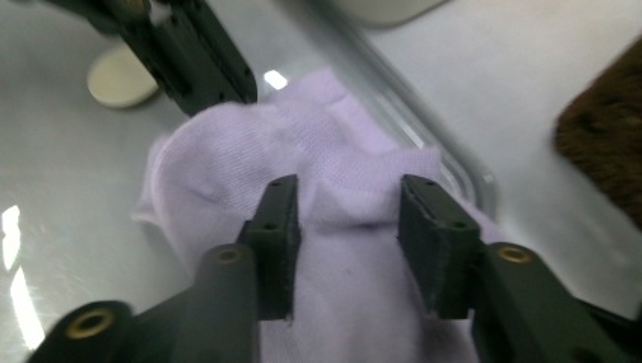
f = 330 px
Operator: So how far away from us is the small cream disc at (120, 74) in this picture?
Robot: About 15.1 centimetres.
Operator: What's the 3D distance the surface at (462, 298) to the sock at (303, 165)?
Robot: About 5.5 centimetres.
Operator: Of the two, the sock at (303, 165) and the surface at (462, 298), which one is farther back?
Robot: The sock at (303, 165).
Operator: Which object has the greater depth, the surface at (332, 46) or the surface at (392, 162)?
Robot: The surface at (332, 46).
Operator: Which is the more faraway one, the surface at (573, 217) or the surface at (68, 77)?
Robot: The surface at (68, 77).
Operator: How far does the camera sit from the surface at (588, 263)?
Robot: About 11.2 centimetres.
